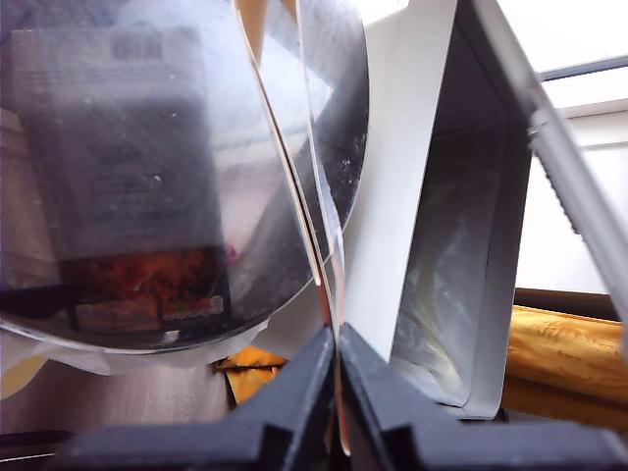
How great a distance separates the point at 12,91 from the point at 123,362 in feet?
0.404

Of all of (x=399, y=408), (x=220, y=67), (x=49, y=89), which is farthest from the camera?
(x=220, y=67)

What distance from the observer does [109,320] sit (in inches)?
6.87

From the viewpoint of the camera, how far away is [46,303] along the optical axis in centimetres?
15.8

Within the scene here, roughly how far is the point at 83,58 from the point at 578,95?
836 mm

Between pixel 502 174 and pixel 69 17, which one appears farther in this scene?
pixel 502 174

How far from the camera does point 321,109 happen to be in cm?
26.8

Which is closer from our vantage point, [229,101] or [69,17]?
[69,17]

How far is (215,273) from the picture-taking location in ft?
0.690

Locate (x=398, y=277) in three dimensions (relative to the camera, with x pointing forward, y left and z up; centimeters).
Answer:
(31.6, -5.2, -2.4)

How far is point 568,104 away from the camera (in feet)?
2.583

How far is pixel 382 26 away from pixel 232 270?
0.289 m

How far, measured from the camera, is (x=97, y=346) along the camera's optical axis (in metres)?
0.171

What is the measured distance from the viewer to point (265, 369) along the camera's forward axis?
111.2cm

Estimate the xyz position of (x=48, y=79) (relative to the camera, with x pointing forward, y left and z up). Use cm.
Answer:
(15.4, 9.6, 5.7)

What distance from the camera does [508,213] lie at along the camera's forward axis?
48.3cm

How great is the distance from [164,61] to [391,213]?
0.631 ft

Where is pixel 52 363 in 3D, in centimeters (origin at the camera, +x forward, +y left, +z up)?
(75.2, 45.9, -20.1)

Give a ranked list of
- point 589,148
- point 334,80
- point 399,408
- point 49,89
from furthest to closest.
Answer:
point 589,148
point 334,80
point 49,89
point 399,408

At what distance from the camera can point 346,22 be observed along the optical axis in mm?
287

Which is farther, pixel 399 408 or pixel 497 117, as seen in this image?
pixel 497 117

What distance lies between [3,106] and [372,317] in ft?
0.798
